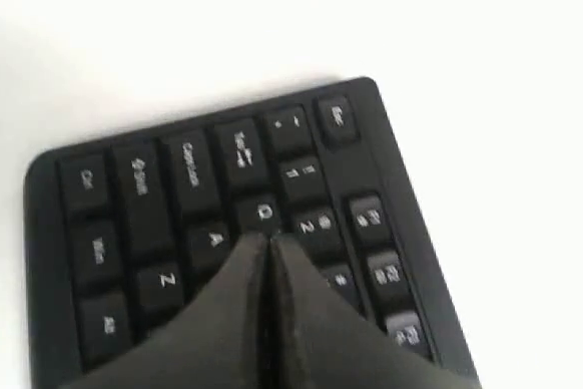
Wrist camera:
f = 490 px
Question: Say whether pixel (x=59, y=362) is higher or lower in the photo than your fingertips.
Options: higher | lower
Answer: lower

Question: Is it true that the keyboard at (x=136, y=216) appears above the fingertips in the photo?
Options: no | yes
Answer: yes

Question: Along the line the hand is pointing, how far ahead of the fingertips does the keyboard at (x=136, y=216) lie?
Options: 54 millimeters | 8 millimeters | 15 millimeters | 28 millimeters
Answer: 54 millimeters

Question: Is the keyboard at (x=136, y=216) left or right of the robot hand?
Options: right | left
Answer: left

